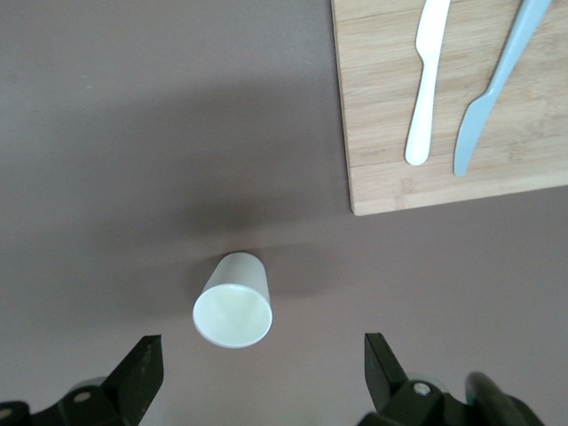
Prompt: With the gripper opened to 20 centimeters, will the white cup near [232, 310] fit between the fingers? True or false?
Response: True

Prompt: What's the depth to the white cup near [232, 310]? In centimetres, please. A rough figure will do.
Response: 38 centimeters or so.

